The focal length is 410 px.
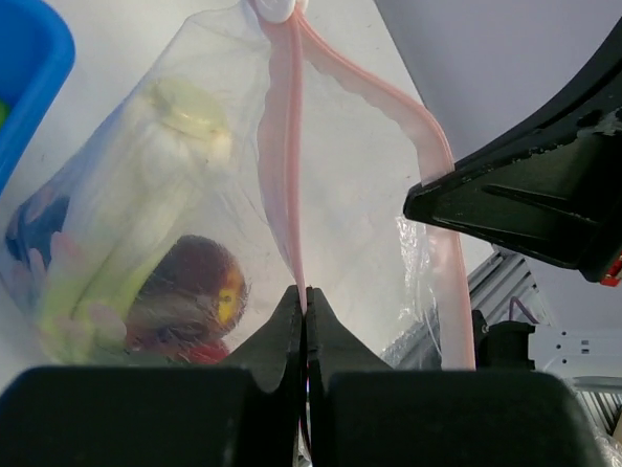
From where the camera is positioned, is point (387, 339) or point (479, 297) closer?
point (387, 339)

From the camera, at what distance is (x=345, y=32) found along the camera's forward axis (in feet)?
2.31

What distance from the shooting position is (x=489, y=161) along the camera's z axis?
0.574 feet

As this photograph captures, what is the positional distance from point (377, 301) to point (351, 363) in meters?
0.52

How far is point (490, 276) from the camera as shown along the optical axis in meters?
0.77

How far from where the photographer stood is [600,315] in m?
0.77

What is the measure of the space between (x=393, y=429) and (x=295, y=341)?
64 mm

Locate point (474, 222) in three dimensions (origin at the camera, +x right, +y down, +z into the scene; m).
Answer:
(0.076, -0.005, 0.188)

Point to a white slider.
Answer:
[276,0]

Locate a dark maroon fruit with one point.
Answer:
(191, 291)

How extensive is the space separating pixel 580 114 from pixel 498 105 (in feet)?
2.21

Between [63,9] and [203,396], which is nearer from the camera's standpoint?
[203,396]

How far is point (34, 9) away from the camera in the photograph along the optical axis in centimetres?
31.8

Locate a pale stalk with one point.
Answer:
(175,160)

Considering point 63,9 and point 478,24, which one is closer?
point 63,9

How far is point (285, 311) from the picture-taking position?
0.11m

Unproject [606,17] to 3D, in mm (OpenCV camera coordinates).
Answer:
(436, -319, 602)

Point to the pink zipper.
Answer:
[284, 143]

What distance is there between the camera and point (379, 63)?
737mm

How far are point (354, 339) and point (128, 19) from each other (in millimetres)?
541

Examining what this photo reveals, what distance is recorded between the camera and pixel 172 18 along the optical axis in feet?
1.73
